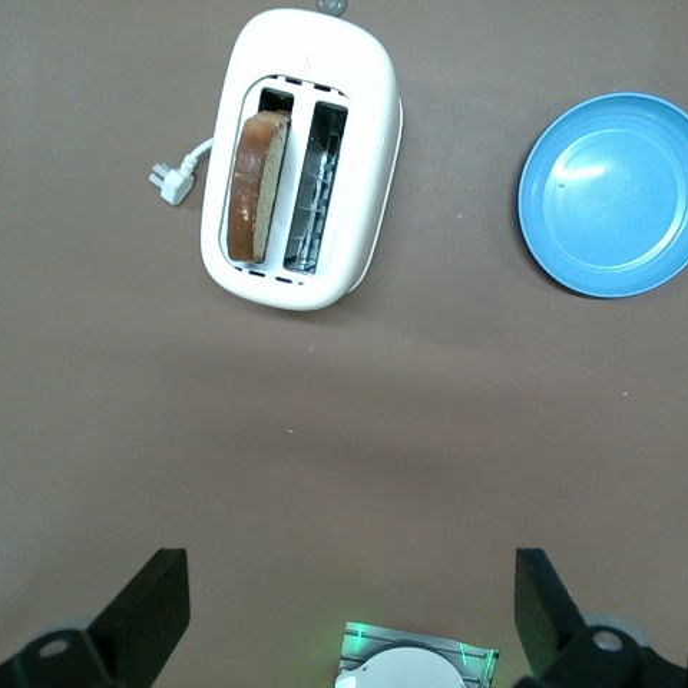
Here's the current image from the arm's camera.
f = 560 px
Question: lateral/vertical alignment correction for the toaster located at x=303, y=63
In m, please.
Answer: left by 0.053 meters, then up by 0.249 meters

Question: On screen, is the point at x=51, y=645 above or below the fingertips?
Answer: below

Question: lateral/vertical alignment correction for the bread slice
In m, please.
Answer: left by 0.074 meters, then up by 0.178 meters

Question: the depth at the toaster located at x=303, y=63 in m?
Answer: about 0.403 meters

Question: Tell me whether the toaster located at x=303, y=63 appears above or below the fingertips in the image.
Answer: above

